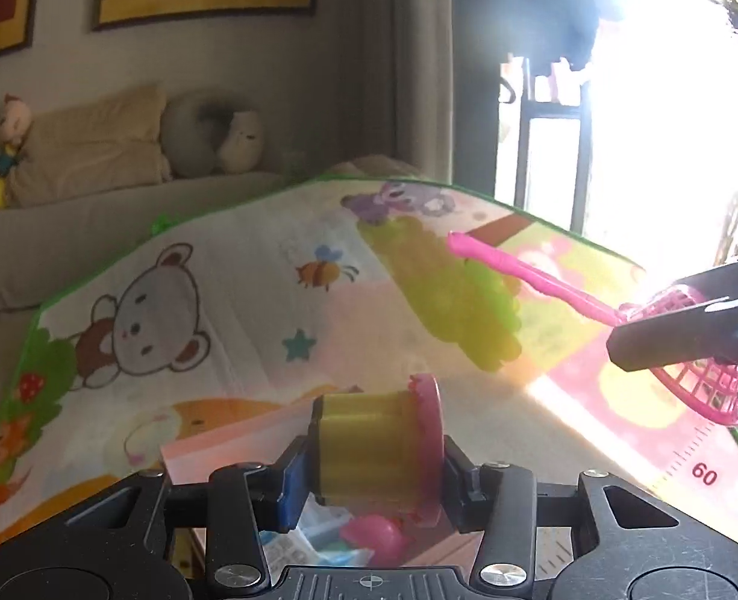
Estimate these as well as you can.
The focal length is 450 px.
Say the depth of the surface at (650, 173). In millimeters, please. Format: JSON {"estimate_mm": 1852}
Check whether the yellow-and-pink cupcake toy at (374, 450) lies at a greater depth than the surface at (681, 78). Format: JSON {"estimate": false}
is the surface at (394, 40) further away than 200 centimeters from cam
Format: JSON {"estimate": false}
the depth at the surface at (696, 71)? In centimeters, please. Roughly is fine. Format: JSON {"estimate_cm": 138}
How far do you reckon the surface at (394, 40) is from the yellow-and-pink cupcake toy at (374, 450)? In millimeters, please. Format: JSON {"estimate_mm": 981}
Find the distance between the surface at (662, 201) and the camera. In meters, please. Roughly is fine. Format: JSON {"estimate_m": 1.81}
